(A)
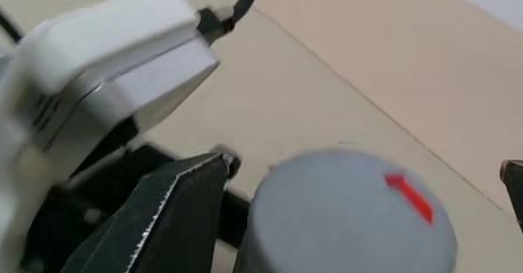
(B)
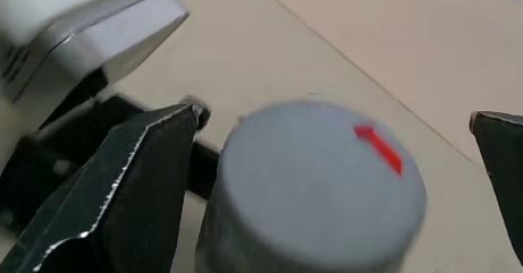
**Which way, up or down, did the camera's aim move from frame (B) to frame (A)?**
up

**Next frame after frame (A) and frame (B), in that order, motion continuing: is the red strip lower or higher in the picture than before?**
higher

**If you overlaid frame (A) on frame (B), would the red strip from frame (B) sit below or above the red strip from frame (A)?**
above

